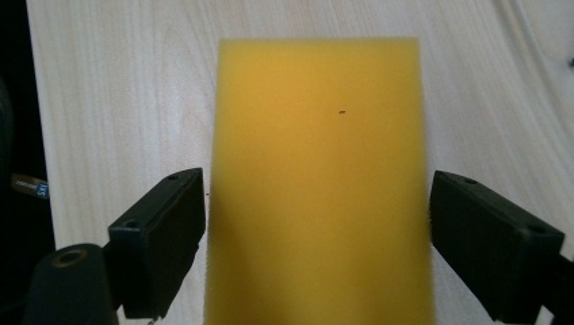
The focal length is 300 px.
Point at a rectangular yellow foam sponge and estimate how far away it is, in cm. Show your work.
Pixel: (320, 241)
Opposite edges: (211, 182), (424, 182)
Apparent size = 424 - 211 = 213 px
Physical size: about 5.9 cm
Distance = focal length * physical size / apparent size = 300 * 5.9 / 213 = 8.3 cm
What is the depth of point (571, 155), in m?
0.12
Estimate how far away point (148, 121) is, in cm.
13.6
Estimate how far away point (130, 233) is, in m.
0.06
